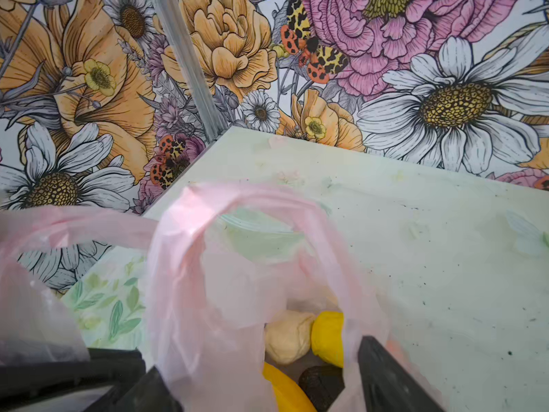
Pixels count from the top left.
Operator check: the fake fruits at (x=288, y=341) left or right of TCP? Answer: right
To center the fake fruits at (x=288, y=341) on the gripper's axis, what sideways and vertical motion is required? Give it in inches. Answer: right by 0.8 inches, down by 7.4 inches
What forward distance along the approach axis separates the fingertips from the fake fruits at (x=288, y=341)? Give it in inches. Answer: 5.7 inches
